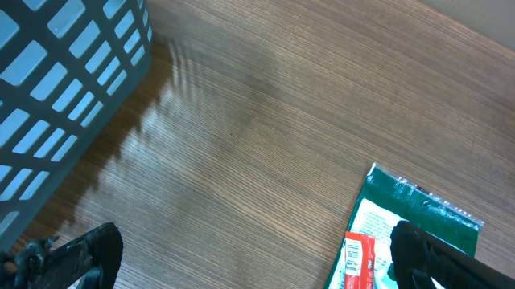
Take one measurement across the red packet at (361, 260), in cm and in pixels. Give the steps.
True size ≈ 3.1 cm
Edges: (345, 260), (374, 260)
Size in the image = 374 − 345 = 29 px
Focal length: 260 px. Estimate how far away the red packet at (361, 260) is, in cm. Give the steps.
Depth = focal length × true size ÷ size in the image = 260 × 3.1 ÷ 29 = 27.8 cm
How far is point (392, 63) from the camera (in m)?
0.347
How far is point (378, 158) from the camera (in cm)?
30.9
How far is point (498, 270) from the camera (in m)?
0.288
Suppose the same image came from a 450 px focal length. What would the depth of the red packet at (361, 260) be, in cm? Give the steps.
Depth = focal length × true size ÷ size in the image = 450 × 3.1 ÷ 29 = 48.1 cm
